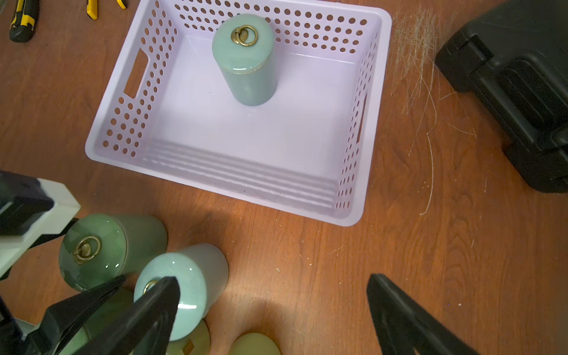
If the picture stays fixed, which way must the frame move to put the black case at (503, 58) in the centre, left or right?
right
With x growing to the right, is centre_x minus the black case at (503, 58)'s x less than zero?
yes
